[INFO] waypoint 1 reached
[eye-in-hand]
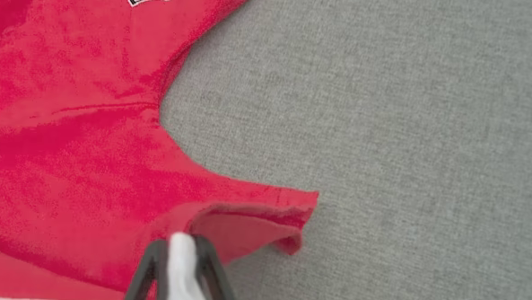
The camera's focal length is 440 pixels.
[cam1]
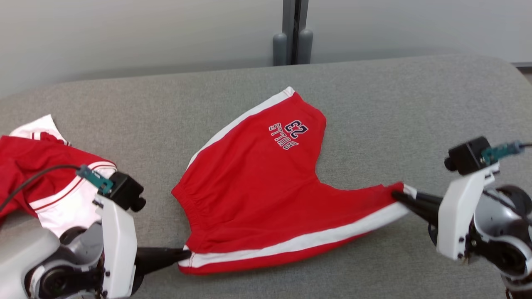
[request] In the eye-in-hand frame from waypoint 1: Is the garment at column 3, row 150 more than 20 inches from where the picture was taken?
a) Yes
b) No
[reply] b)
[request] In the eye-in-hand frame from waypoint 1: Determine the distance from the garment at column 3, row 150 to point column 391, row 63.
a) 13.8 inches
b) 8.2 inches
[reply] b)
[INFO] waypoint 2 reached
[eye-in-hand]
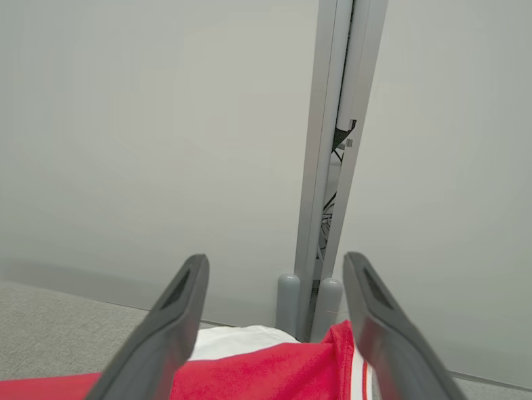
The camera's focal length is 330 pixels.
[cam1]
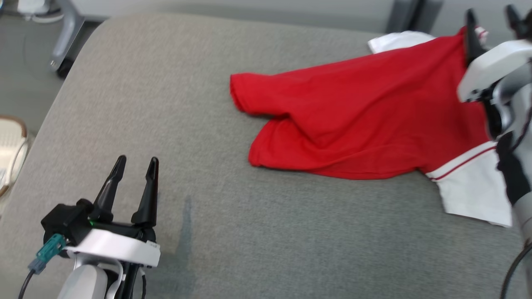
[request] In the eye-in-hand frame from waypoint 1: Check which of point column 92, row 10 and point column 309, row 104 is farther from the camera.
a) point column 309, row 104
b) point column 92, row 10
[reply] b)
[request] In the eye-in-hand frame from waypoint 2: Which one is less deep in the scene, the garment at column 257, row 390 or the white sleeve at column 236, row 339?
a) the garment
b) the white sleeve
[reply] a)
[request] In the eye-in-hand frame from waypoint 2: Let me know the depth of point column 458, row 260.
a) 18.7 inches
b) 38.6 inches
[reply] a)
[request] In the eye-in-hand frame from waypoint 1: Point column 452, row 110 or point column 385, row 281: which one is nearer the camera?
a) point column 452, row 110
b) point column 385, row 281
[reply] b)
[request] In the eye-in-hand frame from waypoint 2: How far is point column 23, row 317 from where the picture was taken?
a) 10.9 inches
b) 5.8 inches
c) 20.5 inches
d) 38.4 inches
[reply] a)
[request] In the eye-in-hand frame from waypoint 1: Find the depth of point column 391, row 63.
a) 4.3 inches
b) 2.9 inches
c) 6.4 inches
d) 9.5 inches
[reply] d)
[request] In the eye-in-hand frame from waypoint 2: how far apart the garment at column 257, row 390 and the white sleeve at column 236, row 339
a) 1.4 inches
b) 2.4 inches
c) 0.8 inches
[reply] b)
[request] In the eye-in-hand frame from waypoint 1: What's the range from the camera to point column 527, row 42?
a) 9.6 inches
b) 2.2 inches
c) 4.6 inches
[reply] a)
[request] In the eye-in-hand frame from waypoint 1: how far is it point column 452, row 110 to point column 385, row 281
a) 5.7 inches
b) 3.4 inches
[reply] b)
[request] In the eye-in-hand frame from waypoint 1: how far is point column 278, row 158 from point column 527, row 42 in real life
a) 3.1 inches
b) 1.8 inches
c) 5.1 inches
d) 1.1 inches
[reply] c)
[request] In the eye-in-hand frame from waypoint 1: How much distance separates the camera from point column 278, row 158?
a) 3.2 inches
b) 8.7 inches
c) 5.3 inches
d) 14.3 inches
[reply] b)
